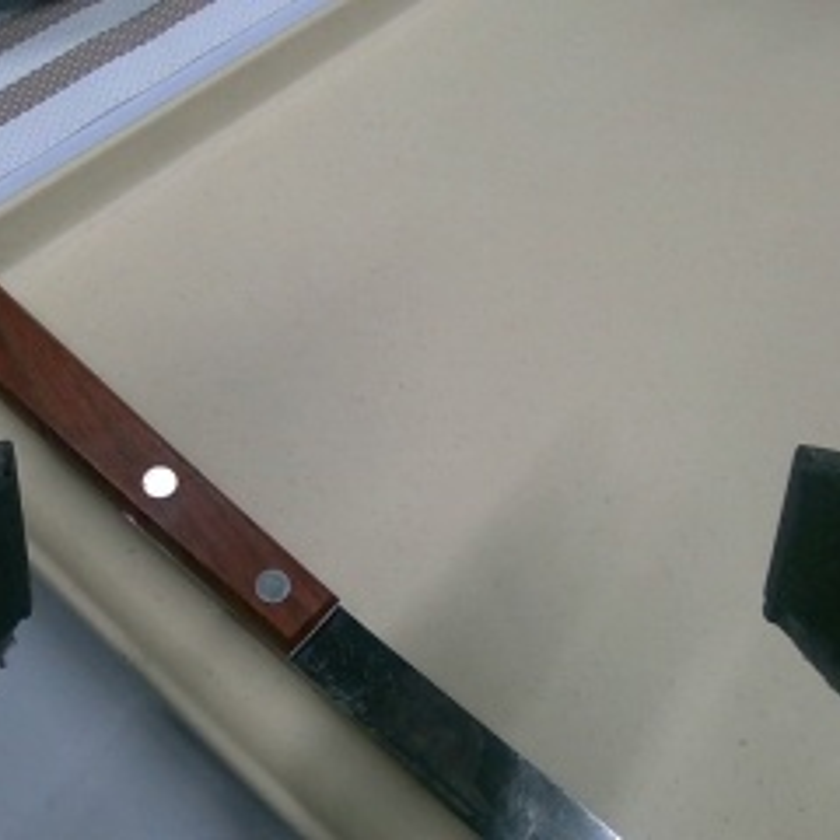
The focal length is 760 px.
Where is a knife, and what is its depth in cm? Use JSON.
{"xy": [470, 768], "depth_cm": 12.3}
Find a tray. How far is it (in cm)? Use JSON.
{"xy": [526, 257], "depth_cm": 18.6}
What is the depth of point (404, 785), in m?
0.125
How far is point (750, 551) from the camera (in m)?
0.153
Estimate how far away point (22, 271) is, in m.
0.166
